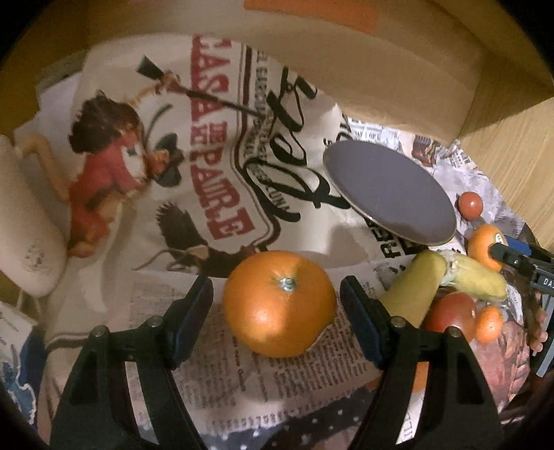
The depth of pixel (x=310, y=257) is 17 centimeters.
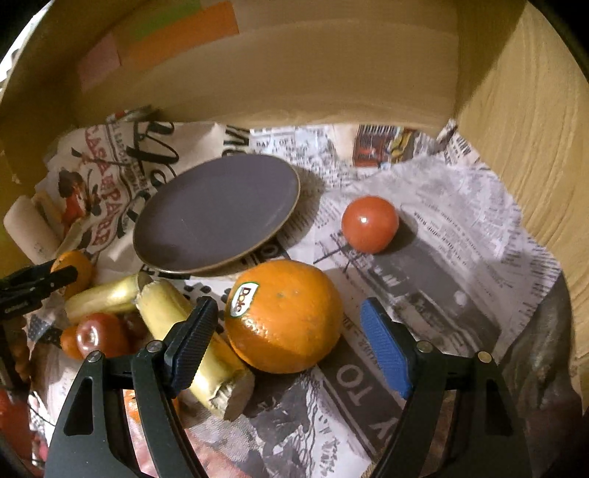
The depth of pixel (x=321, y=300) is 11 centimeters.
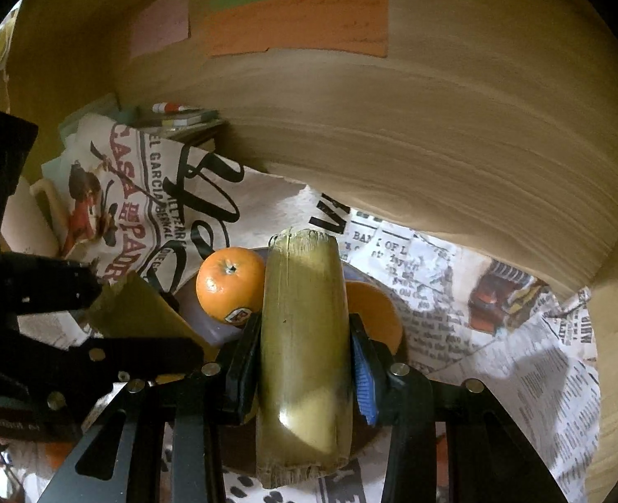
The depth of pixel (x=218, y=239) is 26 centimeters.
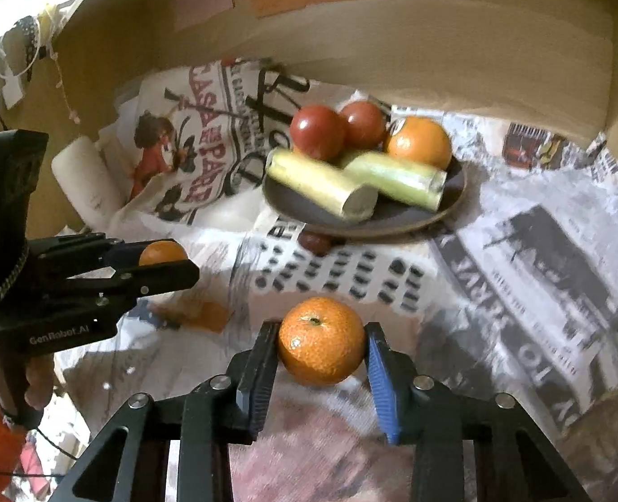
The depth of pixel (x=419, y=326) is 15 centimeters.
